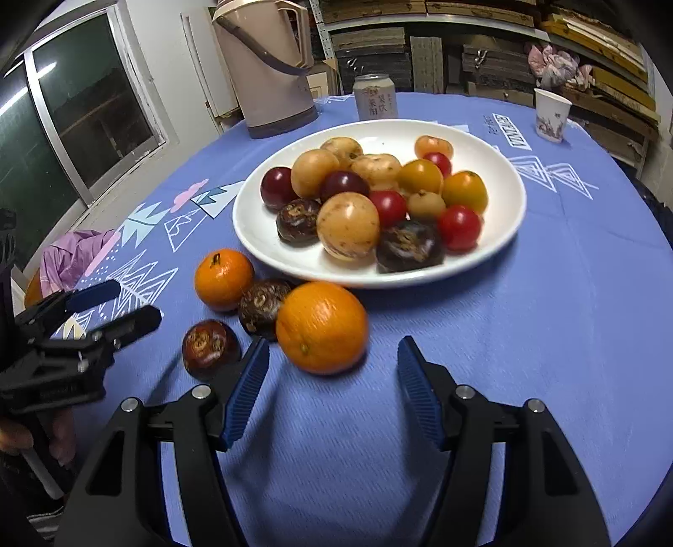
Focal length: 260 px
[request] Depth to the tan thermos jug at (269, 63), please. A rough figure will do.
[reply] ~0.33 m.
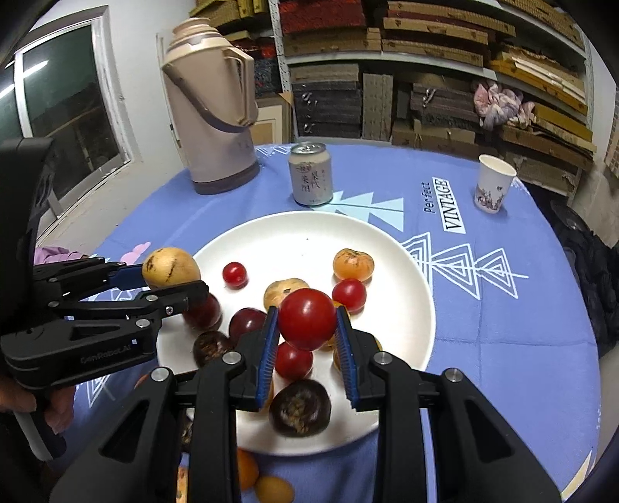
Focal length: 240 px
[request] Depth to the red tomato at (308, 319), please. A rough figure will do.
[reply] ~0.10 m.
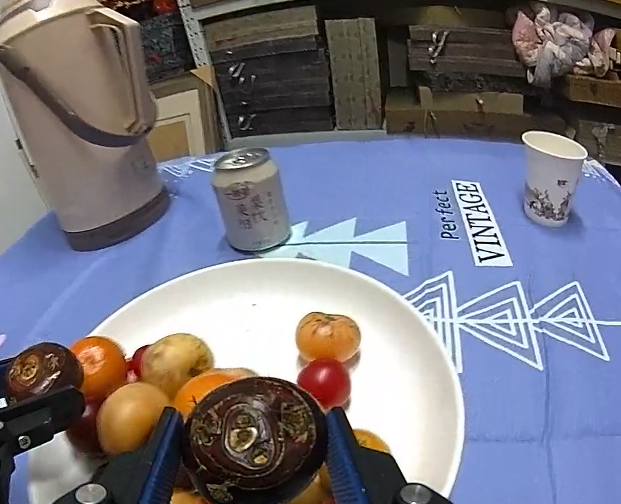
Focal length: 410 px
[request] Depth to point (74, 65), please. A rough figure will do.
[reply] ~0.36 m.
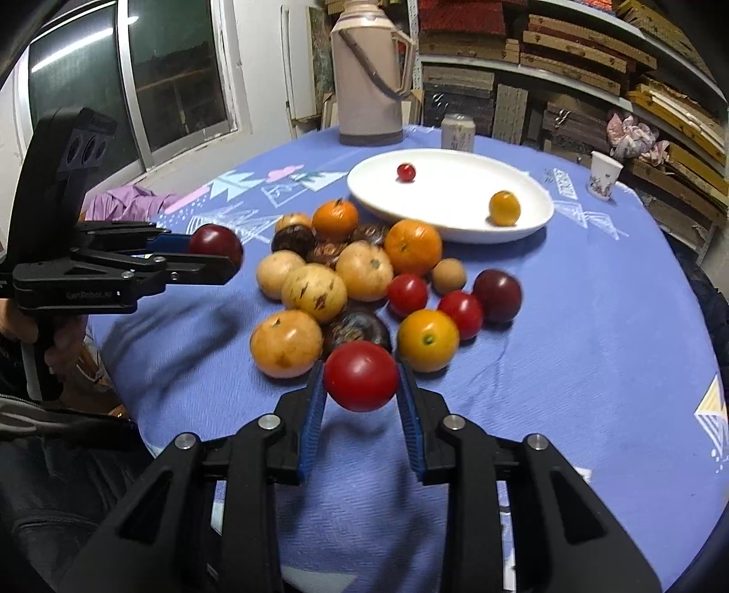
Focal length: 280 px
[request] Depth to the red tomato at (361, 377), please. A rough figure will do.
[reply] ~0.10 m.
